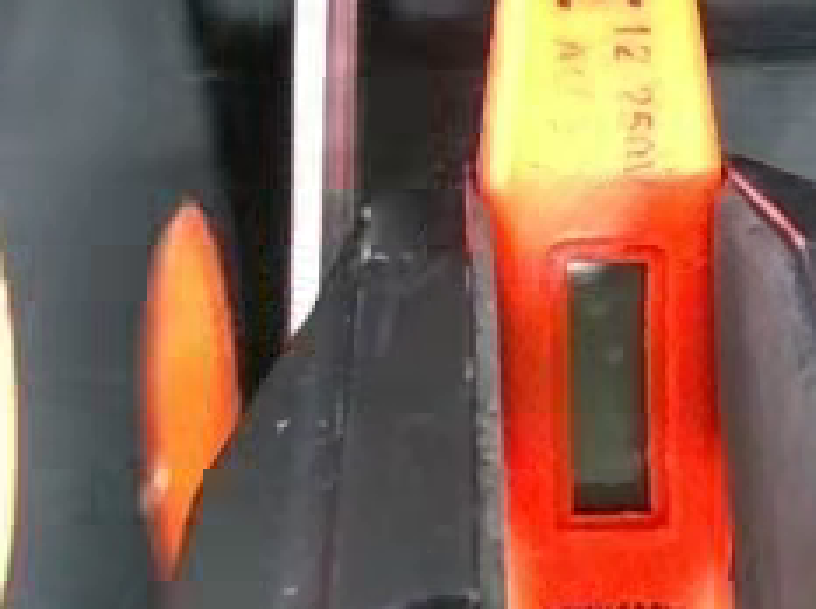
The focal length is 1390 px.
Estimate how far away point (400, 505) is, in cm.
6.3
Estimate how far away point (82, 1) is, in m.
0.11
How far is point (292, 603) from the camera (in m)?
0.06
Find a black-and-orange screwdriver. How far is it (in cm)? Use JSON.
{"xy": [68, 446], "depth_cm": 10.2}
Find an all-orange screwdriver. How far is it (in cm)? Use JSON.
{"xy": [590, 96], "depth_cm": 9.1}
